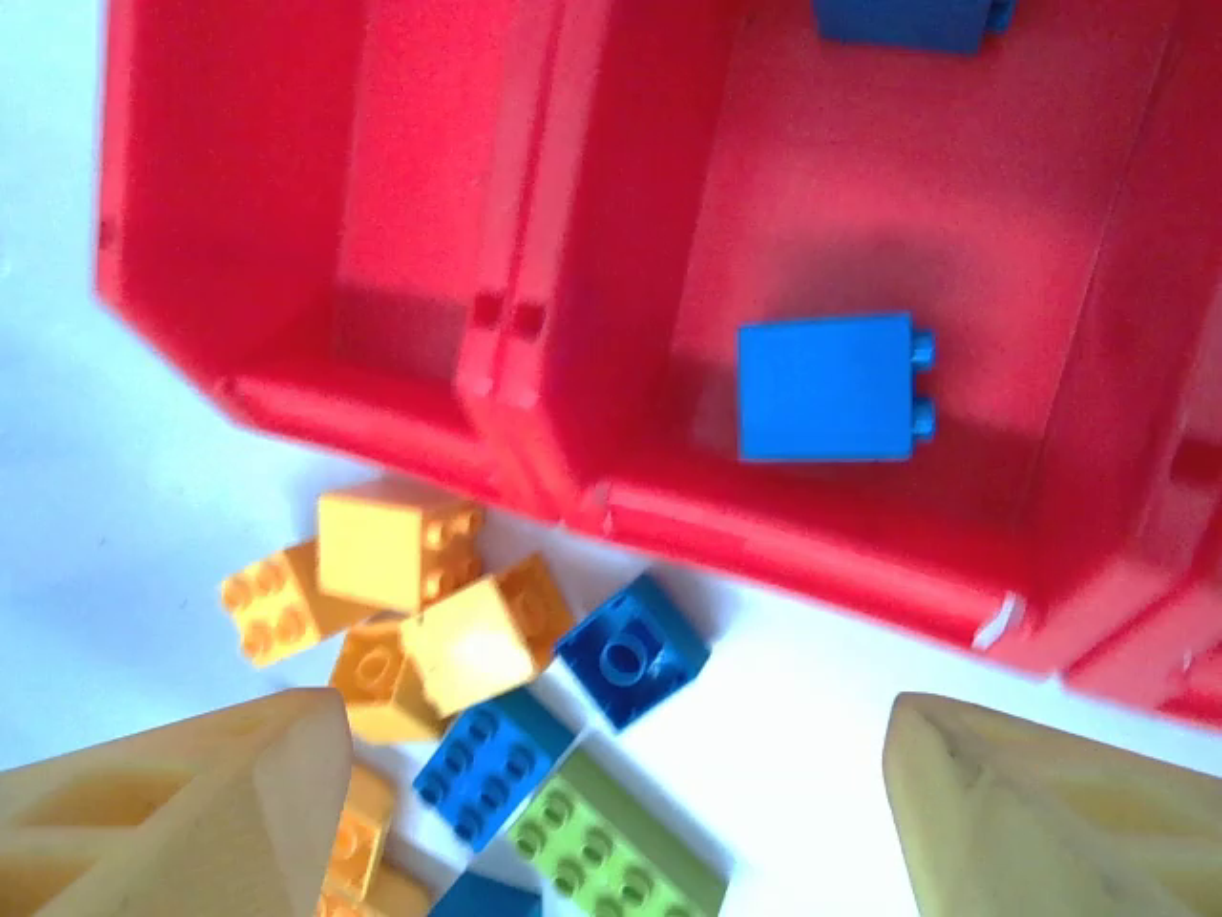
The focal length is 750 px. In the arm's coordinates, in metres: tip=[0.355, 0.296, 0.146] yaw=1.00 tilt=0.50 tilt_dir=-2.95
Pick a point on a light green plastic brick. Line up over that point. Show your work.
Light green plastic brick: pixel (583, 831)
Where the gripper would land: (751, 560)
Offset right in the image ≈ -0.054 m
Offset up in the image ≈ -0.096 m
Image right, in the arm's axes = (cos(yaw), sin(yaw)) = (cos(1.00), sin(1.00)) = (0.540, 0.841)
Image up, in the arm's axes = (-sin(yaw), cos(yaw)) = (-0.841, 0.540)
Move = offset right × image right + offset up × image up = -0.054 × (0.540, 0.841) + (-0.096) × (-0.841, 0.540) = (0.052, -0.097) m
New position = tip + move = (0.355, 0.296) + (0.052, -0.097) = (0.407, 0.199) m
Length of the move = √(0.052² + (-0.097)²) = 0.110 m
Lined up before the move (within 0.02 m)? 0.110 ≥ 0.02, so no
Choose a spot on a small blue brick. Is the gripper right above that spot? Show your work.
Small blue brick: pixel (634, 650)
Where the gripper would land: (751, 560)
Offset right in the image ≈ -0.036 m
Offset up in the image ≈ -0.034 m
Image right, in the arm's axes = (cos(yaw), sin(yaw)) = (cos(1.00), sin(1.00)) = (0.540, 0.841)
Image up, in the arm's axes = (-sin(yaw), cos(yaw)) = (-0.841, 0.540)
Move = offset right × image right + offset up × image up = -0.036 × (0.540, 0.841) + (-0.034) × (-0.841, 0.540) = (0.009, -0.049) m
New position = tip + move = (0.355, 0.296) + (0.009, -0.049) = (0.364, 0.247) m
Length of the move = √(0.009² + (-0.049)²) = 0.050 m
Lined up (within 0.02 m)? 0.050 ≥ 0.02, so no
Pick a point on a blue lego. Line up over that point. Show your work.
Blue lego: pixel (825, 383)
Where the gripper would land: (751, 560)
Offset right in the image ≈ 0.015 m
Offset up in the image ≈ 0.042 m
Image right, in the arm's axes = (cos(yaw), sin(yaw)) = (cos(1.00), sin(1.00)) = (0.540, 0.841)
Image up, in the arm's axes = (-sin(yaw), cos(yaw)) = (-0.841, 0.540)
Move = offset right × image right + offset up × image up = 0.015 × (0.540, 0.841) + 0.042 × (-0.841, 0.540) = (-0.027, 0.035) m
New position = tip + move = (0.355, 0.296) + (-0.027, 0.035) = (0.328, 0.331) m
Length of the move = √((-0.027)² + 0.035²) = 0.044 m
Lined up before the move (within 0.02 m)? 0.044 ≥ 0.02, so no
